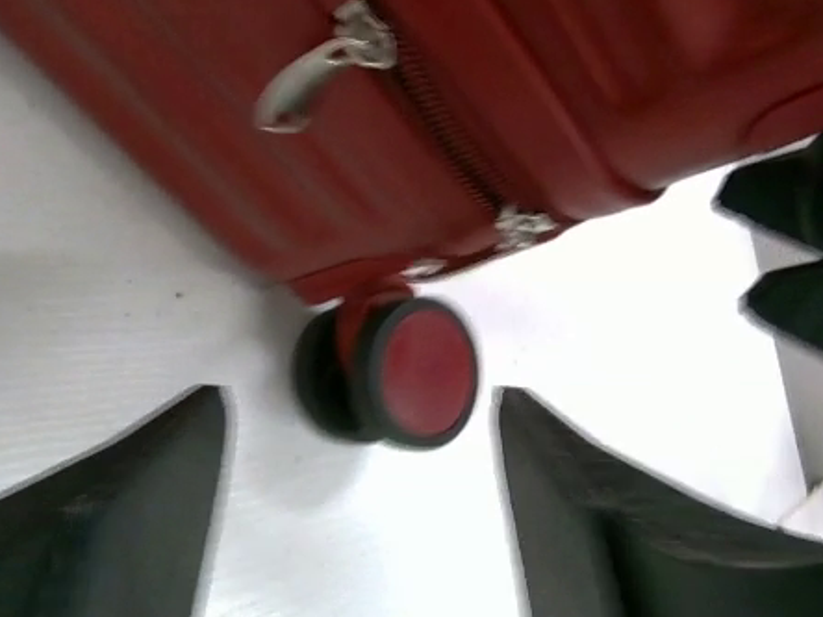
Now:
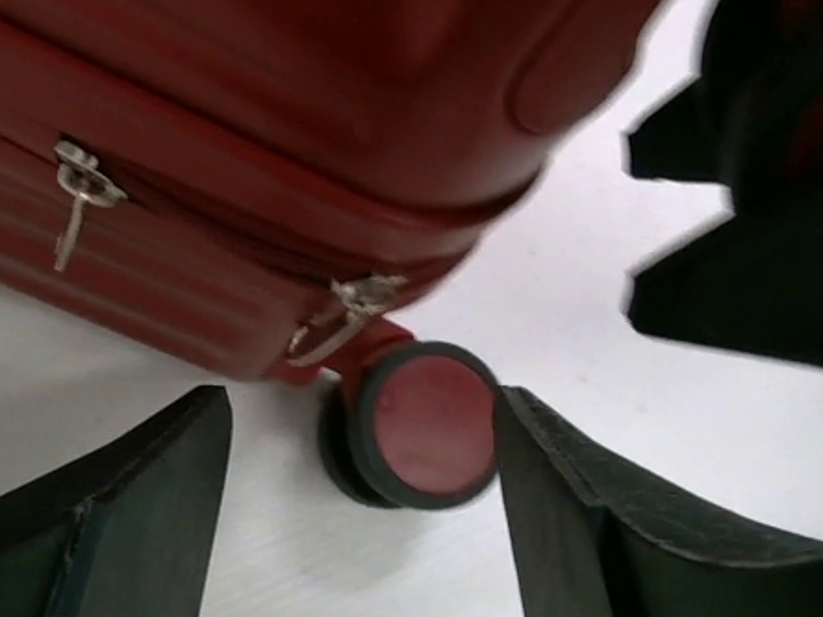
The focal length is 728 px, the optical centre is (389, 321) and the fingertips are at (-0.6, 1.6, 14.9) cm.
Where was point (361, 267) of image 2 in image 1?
[537, 208]
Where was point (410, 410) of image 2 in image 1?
[414, 356]
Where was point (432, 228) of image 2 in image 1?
[612, 194]
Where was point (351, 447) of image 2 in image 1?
[349, 377]
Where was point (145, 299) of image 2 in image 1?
[249, 173]
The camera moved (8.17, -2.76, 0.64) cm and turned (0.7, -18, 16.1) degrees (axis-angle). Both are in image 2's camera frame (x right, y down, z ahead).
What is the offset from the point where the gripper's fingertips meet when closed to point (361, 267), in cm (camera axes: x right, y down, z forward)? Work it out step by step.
Match in image 1: (537, 208)
Lens distortion: small
Without the rotation = (537, 208) rotated by (-0.7, 18, -16.1) degrees = (754, 129)
Parallax in x = 754 - 361 = 393 px
Pixels from centre = 754 - 389 = 365 px
Depth = (focal length * move right - pixels from centre * move ahead) / parallax = (728 * 8.17 - 365 * 0.64) / 393 = (5947.76 - 233.6) / 393 = 5714.16 / 393 = 14.5 cm
Right of the camera = (x - centre x) * depth / focal length = (361 - 389) * 14.5 / 728 = -0.6 cm
Down from the camera = (y - centre y) * depth / focal length = (267 - 321) * 14.5 / 728 = -1.1 cm
From the fingertips = (right, down, depth) - fingertips = (-0.6, -1.1, 14.5) - (-0.6, 1.6, 14.9) = (0.0, -2.7, -0.4) cm
Between the fingers? no
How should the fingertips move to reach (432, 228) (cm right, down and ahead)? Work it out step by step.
Match in image 1: (612, 194)
Lens distortion: small
Without the rotation = (612, 194) rotated by (-0.7, 18, -16.1) degrees = (841, 83)
Parallax in x = 841 - 432 = 409 px
Pixels from centre = 841 - 389 = 452 px
Depth = (focal length * move right - pixels from centre * move ahead) / parallax = (728 * 8.17 - 452 * 0.64) / 409 = (5947.76 - 289.28) / 409 = 5658.48 / 409 = 13.8 cm
Right of the camera = (x - centre x) * depth / focal length = (432 - 389) * 13.8 / 728 = 0.8 cm
Down from the camera = (y - centre y) * depth / focal length = (228 - 321) * 13.8 / 728 = -1.8 cm
From the fingertips = (right, down, depth) - fingertips = (0.8, -1.8, 13.8) - (-0.6, 1.6, 14.9) = (1.4, -3.4, -1.1) cm
Between the fingers? no
